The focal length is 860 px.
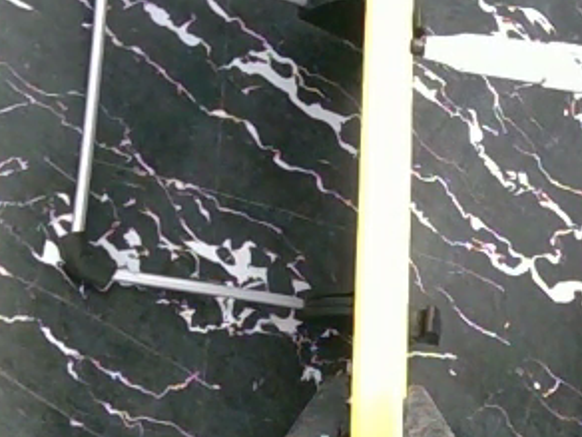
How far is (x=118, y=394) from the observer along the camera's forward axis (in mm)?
332

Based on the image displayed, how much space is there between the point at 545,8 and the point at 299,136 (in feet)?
0.769

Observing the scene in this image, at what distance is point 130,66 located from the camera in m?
0.385

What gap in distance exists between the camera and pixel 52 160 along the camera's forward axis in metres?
0.353

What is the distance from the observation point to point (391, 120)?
117 mm

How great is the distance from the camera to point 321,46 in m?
0.445

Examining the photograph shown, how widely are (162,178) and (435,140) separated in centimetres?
16.3

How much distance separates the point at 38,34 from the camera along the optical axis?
369 millimetres

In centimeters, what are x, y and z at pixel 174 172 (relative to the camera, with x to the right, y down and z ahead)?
(-4.8, -1.9, 37.7)

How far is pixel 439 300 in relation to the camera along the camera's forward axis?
1.413 ft

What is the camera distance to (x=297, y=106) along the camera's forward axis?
0.423 meters

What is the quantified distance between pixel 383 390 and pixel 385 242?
1.9cm

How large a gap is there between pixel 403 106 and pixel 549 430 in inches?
14.34

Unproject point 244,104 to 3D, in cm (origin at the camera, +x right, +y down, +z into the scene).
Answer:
(-2.0, -5.1, 40.8)

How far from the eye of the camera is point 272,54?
1.401ft

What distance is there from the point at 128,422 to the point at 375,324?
0.785 feet

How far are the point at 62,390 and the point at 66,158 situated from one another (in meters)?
0.093

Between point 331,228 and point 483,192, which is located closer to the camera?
point 331,228

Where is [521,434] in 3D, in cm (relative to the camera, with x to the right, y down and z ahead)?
(11.9, 11.1, 42.7)
